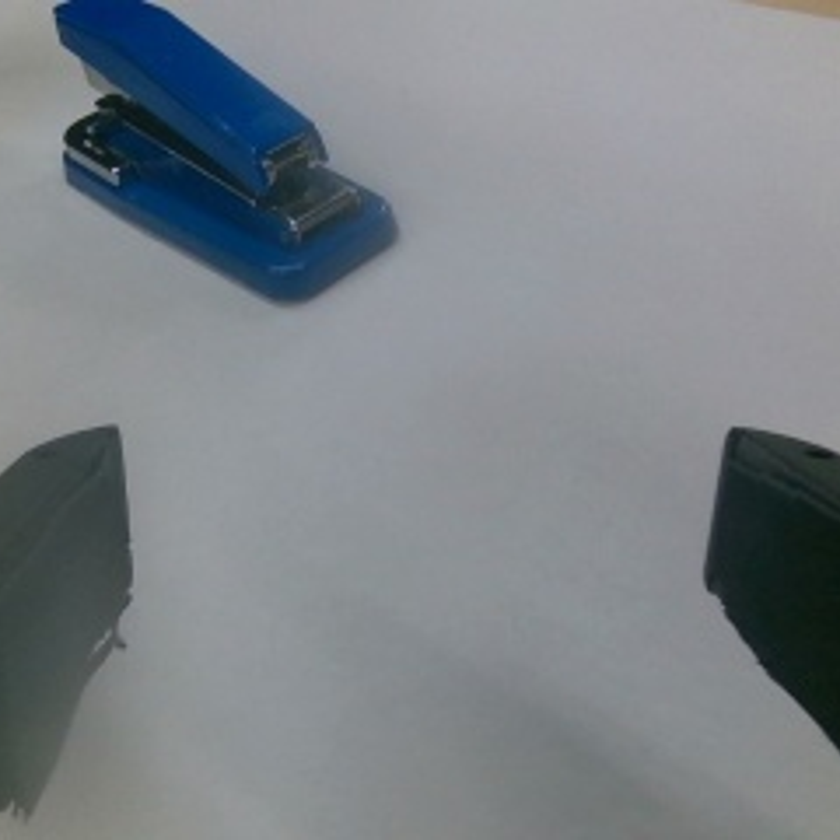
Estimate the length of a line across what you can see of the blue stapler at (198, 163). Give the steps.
Real size ≈ 5.8 cm
Edge pixels: (152, 233), (255, 78)
Apparent size = sqrt((255 - 152)^2 + (233 - 78)^2) = 186 px
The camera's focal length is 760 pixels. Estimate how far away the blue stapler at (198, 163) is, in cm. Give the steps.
Distance = focal length * real size / apparent size = 760 * 5.8 / 186 = 23.7 cm
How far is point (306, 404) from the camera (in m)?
0.192
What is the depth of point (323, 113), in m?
0.297
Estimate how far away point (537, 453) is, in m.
0.174
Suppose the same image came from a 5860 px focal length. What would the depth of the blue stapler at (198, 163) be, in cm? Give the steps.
Distance = focal length * real size / apparent size = 5860 * 5.8 / 186 = 182.7 cm
